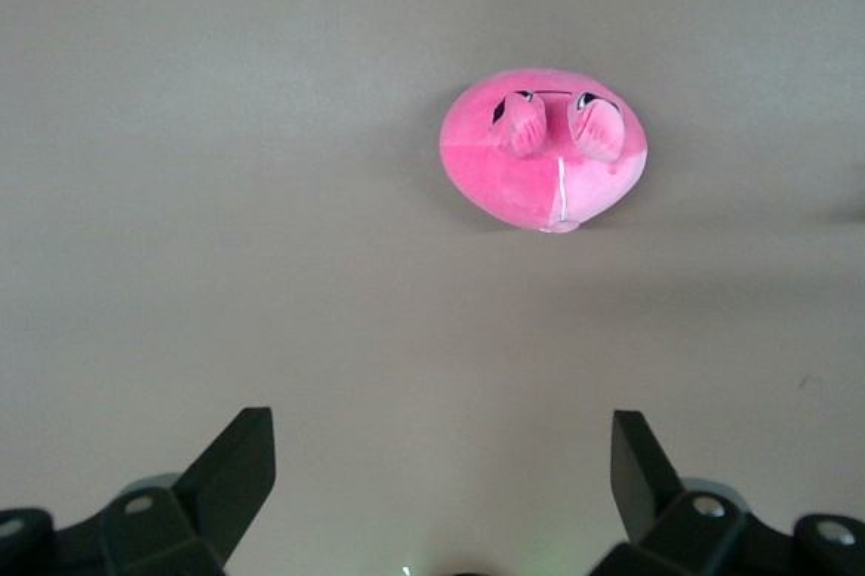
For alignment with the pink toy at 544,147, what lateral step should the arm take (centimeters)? right by 6.3 centimeters
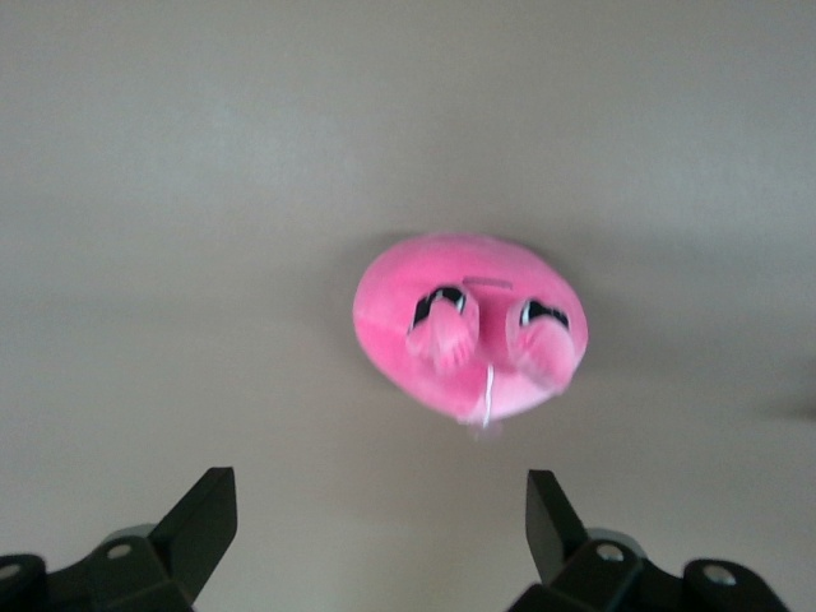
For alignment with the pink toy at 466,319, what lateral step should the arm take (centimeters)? right by 4.2 centimeters
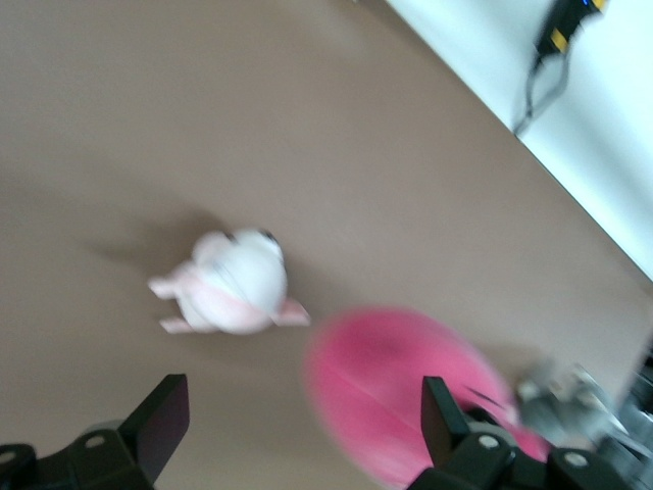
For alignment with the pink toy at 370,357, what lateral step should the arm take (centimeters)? right by 3.2 centimeters
